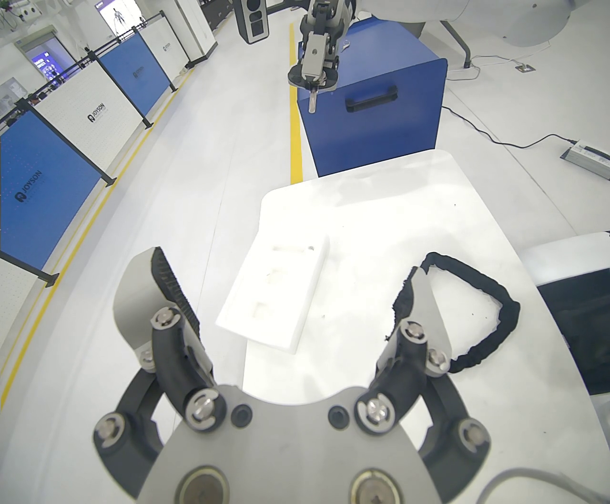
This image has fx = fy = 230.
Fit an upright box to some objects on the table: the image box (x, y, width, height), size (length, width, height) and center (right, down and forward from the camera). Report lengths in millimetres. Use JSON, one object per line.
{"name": "black fabric loop", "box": [421, 252, 99, 121], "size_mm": [228, 136, 27], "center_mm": [313, 100, 429]}

